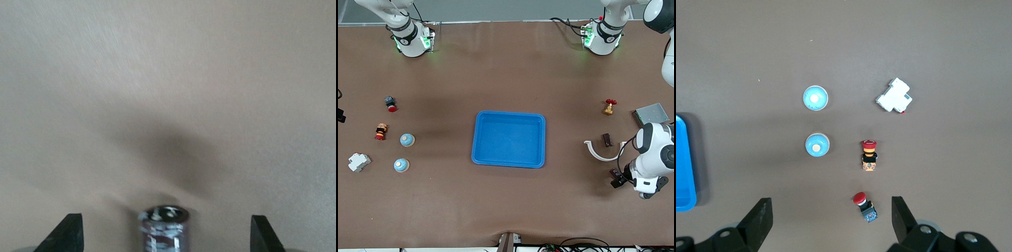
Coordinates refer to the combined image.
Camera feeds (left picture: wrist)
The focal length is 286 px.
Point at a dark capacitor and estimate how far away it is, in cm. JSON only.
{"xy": [164, 248], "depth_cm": 16.0}
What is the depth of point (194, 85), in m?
0.179
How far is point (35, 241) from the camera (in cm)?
18.7
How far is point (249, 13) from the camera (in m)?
0.175
